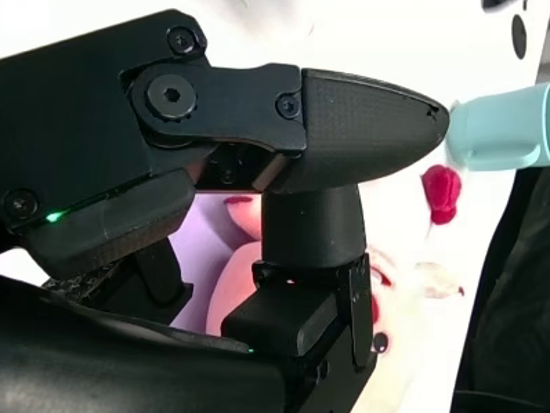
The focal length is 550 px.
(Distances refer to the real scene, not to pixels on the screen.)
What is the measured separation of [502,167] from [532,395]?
0.471 m

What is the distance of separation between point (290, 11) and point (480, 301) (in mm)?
719

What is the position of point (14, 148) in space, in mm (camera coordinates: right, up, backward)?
(-33, 7, -71)

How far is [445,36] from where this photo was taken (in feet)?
1.894

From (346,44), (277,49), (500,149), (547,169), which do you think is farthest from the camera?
(547,169)

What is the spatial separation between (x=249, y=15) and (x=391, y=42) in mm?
184

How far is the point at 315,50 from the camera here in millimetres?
409

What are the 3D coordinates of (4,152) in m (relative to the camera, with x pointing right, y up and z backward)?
(-0.034, 0.007, -0.071)

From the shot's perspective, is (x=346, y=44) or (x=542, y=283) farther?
(x=542, y=283)

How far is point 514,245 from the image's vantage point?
37.93 inches

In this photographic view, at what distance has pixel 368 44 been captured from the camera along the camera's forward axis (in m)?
0.464

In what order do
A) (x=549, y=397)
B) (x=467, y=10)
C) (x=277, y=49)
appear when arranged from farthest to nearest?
(x=549, y=397) > (x=467, y=10) > (x=277, y=49)

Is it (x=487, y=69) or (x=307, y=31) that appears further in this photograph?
(x=487, y=69)

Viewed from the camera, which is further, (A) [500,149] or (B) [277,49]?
(A) [500,149]

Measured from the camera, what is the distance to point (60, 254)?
72 mm

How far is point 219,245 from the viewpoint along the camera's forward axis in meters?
0.324

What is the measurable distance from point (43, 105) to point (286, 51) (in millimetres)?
326

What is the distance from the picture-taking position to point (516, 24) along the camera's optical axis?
73.0cm

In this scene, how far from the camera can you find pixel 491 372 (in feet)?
2.839

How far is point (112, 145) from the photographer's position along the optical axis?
0.251ft

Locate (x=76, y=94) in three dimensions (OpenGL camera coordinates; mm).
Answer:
(-27, 15, -76)

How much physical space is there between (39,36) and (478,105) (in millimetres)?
416

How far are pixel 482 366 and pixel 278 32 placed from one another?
2.354 ft
